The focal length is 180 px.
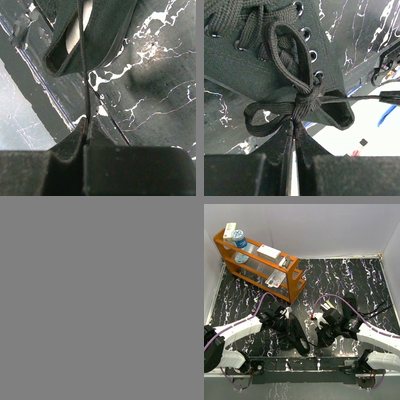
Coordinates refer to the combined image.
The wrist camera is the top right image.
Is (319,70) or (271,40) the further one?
(319,70)

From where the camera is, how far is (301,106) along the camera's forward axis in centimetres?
12.6

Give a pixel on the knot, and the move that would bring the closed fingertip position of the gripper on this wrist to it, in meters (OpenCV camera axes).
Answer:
[306, 100], offset (0.010, -0.017, -0.028)

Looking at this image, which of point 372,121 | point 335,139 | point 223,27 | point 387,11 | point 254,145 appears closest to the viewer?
point 223,27

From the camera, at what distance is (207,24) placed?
0.263 ft

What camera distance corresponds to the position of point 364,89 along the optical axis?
1.285 ft

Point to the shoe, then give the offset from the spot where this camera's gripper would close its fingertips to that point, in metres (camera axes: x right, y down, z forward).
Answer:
(228,61), offset (-0.036, -0.041, -0.045)

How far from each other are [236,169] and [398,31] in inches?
14.82

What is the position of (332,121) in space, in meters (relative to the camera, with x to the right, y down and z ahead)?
(0.032, 0.024, 0.188)

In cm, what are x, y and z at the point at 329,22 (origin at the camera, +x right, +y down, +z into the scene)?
(3.0, -8.1, 19.0)

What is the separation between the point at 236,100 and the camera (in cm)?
16.9

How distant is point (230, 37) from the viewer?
0.090 meters

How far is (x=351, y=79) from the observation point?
0.317 metres

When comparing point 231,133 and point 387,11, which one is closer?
point 231,133

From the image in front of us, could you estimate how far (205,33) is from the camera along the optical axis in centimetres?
8.3

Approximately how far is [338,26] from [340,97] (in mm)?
93

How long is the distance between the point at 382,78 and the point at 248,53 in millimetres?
387

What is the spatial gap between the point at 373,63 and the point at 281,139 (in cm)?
29.9

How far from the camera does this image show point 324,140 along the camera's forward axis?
1.393 feet
